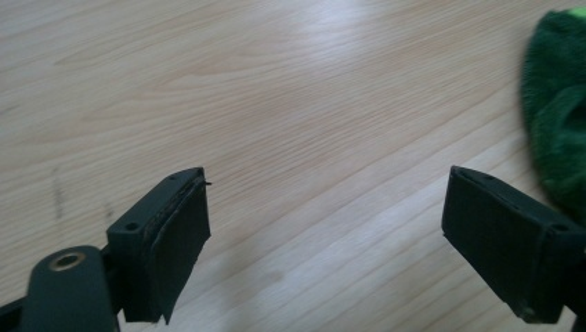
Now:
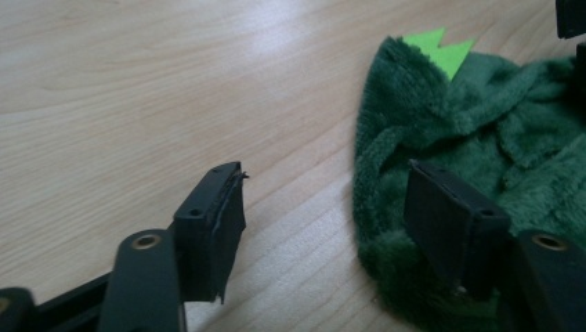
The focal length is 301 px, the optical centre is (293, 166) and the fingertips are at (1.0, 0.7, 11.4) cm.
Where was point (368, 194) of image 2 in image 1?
[553, 141]
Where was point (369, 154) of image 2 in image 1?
[553, 107]
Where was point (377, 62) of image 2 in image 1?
[541, 34]
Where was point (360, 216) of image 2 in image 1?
[541, 162]
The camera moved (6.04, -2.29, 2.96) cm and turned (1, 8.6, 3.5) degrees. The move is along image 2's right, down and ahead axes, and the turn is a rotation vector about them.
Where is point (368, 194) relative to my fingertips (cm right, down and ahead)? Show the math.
Match in image 1: (553, 141)
Lens distortion: small
Without the rotation = (553, 141) rotated by (-1, -8.6, -3.5) degrees = (481, 136)
Disparity in x = 481 - 368 = 113 px
Pixels from centre = 481 - 293 = 188 px
Depth = (focal length × move right - pixels from centre × move ahead) / disparity = (301 × 6.04 - 188 × 2.96) / 113 = (1818.04 - 556.48) / 113 = 1261.56 / 113 = 11.2 cm
Right of the camera = (x - centre x) × depth / focal length = (368 - 293) × 11.2 / 301 = 2.8 cm
Down from the camera = (y - centre y) × depth / focal length = (194 - 166) × 11.2 / 301 = 1.0 cm
Offset = (right, down, depth) - fingertips = (2.8, 1.0, 11.2) - (1.0, 0.7, 11.4) = (1.8, 0.3, -0.2) cm
Is that point where the fingertips would close? yes
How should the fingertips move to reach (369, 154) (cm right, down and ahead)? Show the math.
Match in image 1: (553, 107)
Lens distortion: small
Without the rotation = (553, 107) rotated by (-1, -8.6, -3.5) degrees = (479, 106)
Disparity in x = 479 - 369 = 110 px
Pixels from centre = 479 - 293 = 186 px
Depth = (focal length × move right - pixels from centre × move ahead) / disparity = (301 × 6.04 - 186 × 2.96) / 110 = (1818.04 - 550.56) / 110 = 1267.48 / 110 = 11.5 cm
Right of the camera = (x - centre x) × depth / focal length = (369 - 293) × 11.5 / 301 = 2.9 cm
Down from the camera = (y - centre y) × depth / focal length = (154 - 166) × 11.5 / 301 = -0.5 cm
Offset = (right, down, depth) - fingertips = (2.9, -0.5, 11.5) - (1.0, 0.7, 11.4) = (1.9, -1.2, 0.1) cm
Is that point where the fingertips would close? maybe
